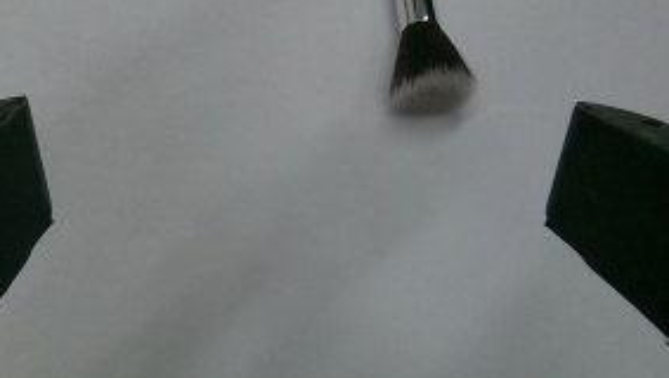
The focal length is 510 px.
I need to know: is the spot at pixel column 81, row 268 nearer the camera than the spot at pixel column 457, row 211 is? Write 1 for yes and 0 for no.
1
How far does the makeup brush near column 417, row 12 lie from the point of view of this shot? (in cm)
Along the camera's viewing axis, the makeup brush near column 417, row 12 is 19.4 centimeters out.
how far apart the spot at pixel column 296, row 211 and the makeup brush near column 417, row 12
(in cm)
A straight line from the spot at pixel column 296, row 211 to the makeup brush near column 417, row 12 would be 8.9 centimeters long.
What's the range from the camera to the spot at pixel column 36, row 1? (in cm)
The photo places the spot at pixel column 36, row 1 at a depth of 18.3 centimeters.
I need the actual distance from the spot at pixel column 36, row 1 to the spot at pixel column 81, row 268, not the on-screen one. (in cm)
The distance separating the spot at pixel column 36, row 1 and the spot at pixel column 81, row 268 is roughly 10.9 centimeters.
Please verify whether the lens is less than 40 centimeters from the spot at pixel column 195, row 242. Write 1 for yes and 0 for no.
1
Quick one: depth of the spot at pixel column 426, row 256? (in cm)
The distance from the camera to the spot at pixel column 426, row 256 is 16.9 centimeters.
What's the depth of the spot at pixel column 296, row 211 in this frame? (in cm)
The distance between the camera and the spot at pixel column 296, row 211 comes out to 16.8 centimeters.
